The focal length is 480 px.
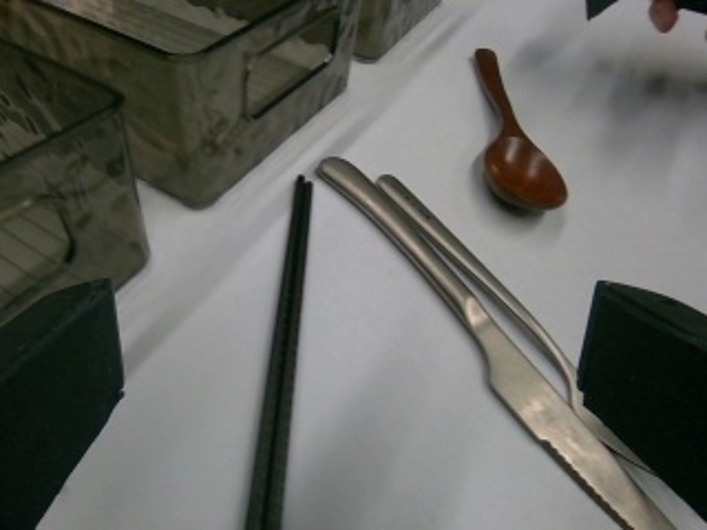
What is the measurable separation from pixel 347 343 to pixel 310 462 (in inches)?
1.94

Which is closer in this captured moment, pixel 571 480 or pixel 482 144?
pixel 571 480

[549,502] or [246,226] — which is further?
[246,226]

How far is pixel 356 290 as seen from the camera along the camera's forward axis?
210mm

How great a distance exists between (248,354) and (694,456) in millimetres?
141

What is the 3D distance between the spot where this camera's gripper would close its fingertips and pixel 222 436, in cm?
8.3

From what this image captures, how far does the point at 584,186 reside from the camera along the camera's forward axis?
28.3 cm

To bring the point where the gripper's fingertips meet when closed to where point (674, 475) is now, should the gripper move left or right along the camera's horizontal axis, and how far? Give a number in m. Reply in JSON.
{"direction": "right", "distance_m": 0.048}

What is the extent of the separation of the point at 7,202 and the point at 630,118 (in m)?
0.36

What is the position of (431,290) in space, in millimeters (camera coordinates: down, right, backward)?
(11, 34, -217)

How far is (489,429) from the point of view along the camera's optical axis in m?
0.18

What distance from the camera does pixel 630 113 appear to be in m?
0.34

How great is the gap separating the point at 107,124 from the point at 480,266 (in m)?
0.16

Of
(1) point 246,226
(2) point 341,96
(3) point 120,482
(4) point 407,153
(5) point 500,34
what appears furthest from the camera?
(5) point 500,34

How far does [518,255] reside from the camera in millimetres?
240

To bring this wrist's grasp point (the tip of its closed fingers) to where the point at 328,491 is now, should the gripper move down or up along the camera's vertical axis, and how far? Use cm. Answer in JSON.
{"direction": "down", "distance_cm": 6.7}

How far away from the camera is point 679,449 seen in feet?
0.25

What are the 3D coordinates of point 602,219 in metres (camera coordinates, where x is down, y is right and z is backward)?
(-0.024, 0.131, -0.266)

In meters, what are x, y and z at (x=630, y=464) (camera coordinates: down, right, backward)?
(0.071, 0.098, -0.180)

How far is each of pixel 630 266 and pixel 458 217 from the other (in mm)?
85

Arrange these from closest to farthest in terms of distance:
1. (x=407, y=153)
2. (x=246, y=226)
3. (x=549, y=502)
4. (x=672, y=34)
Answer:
(x=549, y=502) < (x=246, y=226) < (x=407, y=153) < (x=672, y=34)

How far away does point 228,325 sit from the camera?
18.8cm

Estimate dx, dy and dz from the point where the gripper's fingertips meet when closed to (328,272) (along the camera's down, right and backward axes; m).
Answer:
(-0.003, -0.011, -0.101)

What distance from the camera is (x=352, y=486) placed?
0.16 meters

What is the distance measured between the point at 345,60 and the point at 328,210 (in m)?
0.11

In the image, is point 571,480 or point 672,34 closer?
point 571,480

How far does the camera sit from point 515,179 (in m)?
0.25
